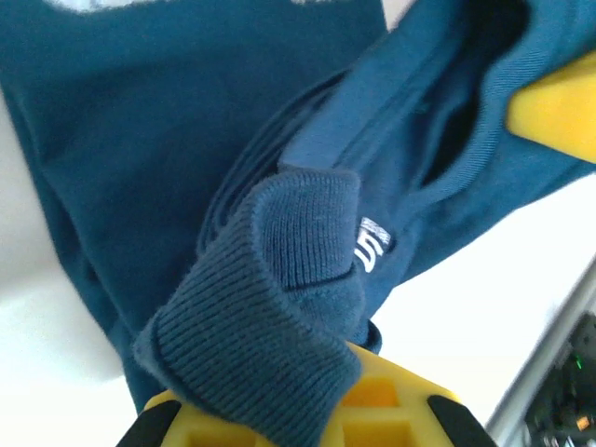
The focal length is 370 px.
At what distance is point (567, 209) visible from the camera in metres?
0.452

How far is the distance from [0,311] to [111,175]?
62mm

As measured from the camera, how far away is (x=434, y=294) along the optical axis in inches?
11.06

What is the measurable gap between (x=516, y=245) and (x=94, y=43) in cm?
38.5

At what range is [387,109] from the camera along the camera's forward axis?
0.130 meters

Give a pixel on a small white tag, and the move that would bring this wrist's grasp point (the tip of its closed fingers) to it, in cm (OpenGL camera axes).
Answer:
(373, 244), offset (2.5, 2.7, -3.7)

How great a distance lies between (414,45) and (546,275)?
38.4 centimetres

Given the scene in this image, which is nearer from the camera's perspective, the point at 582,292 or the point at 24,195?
the point at 24,195

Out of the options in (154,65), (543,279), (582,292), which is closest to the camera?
(154,65)

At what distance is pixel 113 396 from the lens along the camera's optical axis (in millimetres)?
149

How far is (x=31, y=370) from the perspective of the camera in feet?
0.441

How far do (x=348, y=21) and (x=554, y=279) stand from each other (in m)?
0.378

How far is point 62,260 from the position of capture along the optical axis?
14.1 centimetres

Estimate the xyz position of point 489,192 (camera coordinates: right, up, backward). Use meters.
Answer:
(0.078, 0.013, -0.150)

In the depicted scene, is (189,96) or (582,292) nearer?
(189,96)

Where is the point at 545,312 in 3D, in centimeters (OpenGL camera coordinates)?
(27.0, -9.8, -39.6)

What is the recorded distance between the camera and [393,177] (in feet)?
0.448

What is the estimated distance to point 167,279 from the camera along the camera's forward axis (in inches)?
5.94
